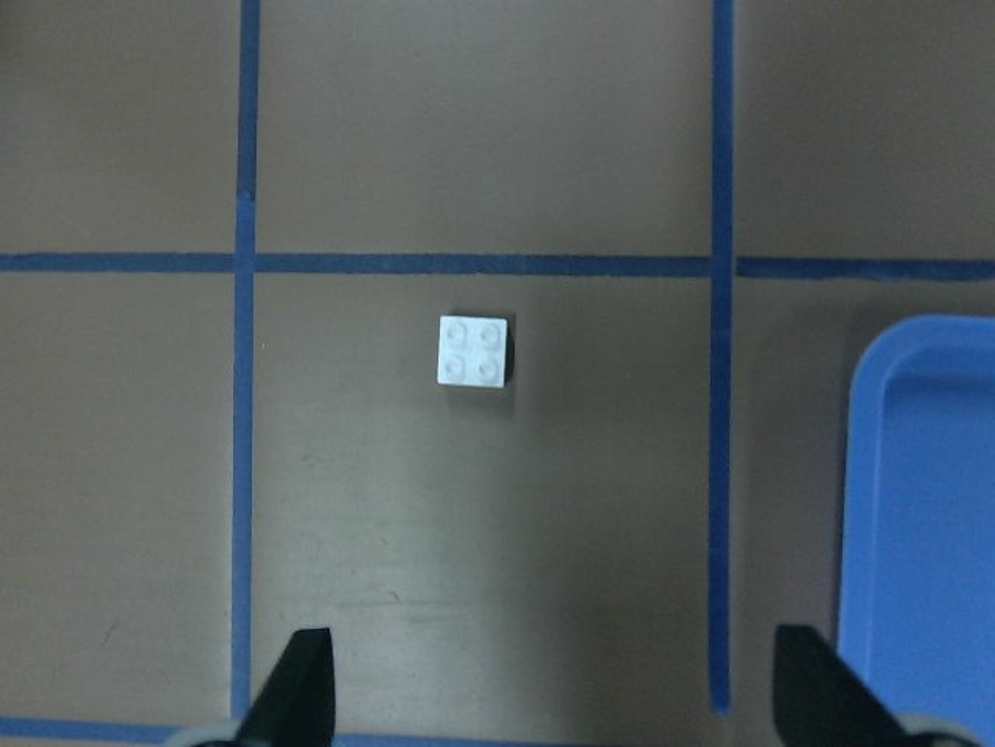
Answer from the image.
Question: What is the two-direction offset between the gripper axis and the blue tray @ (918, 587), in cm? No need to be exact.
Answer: You'd move 19 cm right and 7 cm down.

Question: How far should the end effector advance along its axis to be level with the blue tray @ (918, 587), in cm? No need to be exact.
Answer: 19 cm along the approach axis.

